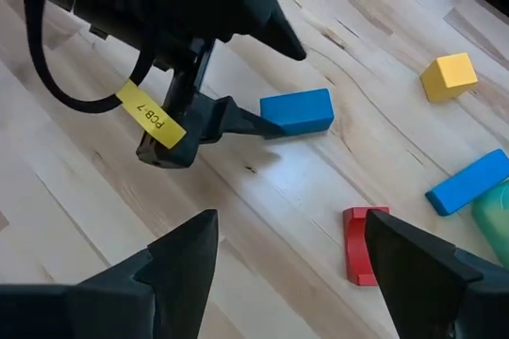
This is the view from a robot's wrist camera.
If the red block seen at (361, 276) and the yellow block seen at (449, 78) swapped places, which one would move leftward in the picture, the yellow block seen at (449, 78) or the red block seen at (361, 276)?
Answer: the yellow block
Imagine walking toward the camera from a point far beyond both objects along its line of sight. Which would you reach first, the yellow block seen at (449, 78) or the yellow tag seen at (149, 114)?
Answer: the yellow block
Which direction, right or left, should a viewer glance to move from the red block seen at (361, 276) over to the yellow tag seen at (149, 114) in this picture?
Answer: left
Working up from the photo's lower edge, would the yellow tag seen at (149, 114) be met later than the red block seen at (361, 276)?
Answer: yes
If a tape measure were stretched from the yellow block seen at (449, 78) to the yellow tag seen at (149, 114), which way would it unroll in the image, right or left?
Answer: left
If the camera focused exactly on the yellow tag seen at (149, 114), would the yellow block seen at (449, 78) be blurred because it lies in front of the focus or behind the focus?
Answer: behind the focus
